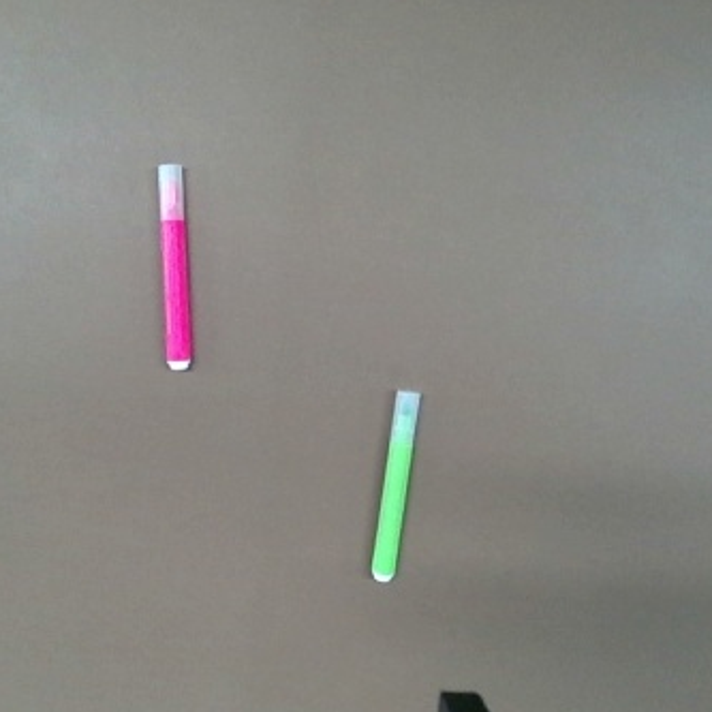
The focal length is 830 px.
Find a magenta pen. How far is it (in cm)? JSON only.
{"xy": [169, 174], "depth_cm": 53.4}
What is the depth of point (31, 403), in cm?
57.2
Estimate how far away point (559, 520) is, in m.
0.563
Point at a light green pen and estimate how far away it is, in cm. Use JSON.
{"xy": [407, 398], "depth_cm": 55.1}
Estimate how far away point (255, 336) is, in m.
0.555
